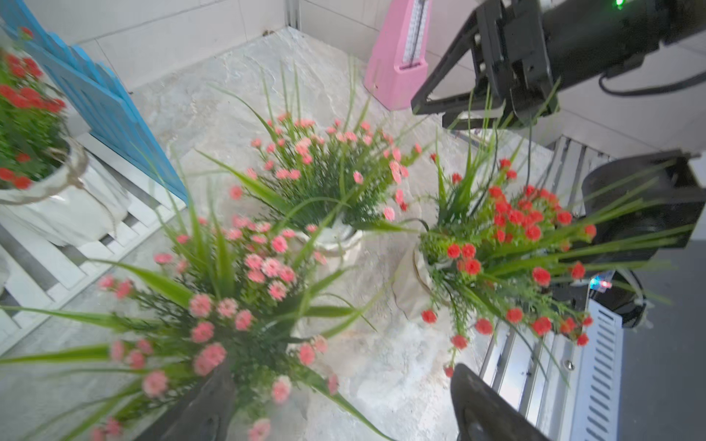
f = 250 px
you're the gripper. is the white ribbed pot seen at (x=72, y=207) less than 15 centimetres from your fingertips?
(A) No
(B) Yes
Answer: (A) No
